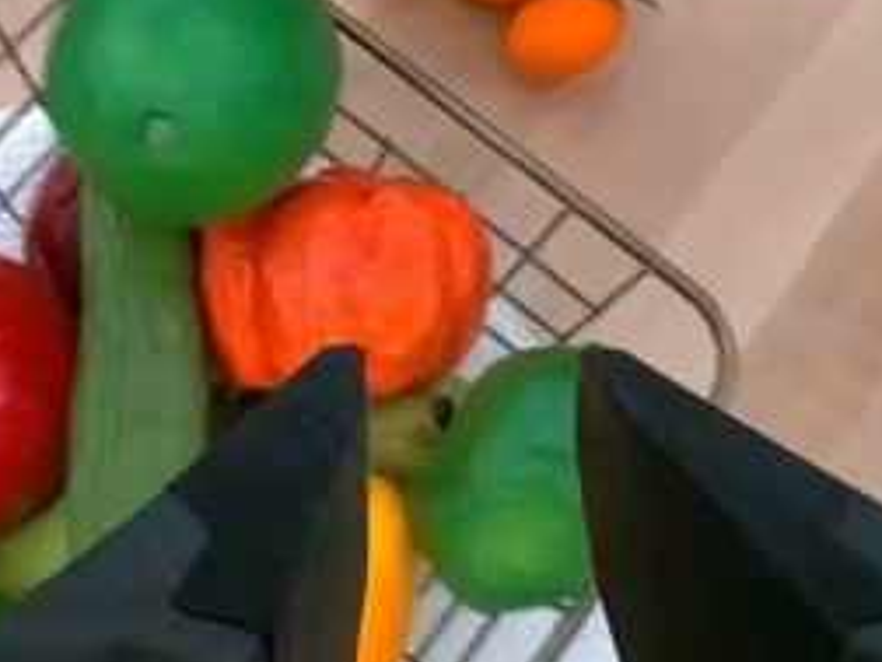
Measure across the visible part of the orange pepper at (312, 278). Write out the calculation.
Actual span ≈ 7.4 cm
Edge pixels: (198, 269), (487, 294)
Apparent span = √((487 - 198)² + (294 - 269)²) = 290 px
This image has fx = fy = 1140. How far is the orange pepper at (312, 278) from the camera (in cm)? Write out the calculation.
Distance = focal length × actual span / apparent span = 1140 × 7.4 / 290 = 29.1 cm
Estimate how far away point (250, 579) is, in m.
0.063
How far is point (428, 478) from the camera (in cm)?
26.5
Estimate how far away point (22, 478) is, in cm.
29.1
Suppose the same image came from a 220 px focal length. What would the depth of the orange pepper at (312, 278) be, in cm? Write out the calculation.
Distance = focal length × actual span / apparent span = 220 × 7.4 / 290 = 5.6 cm
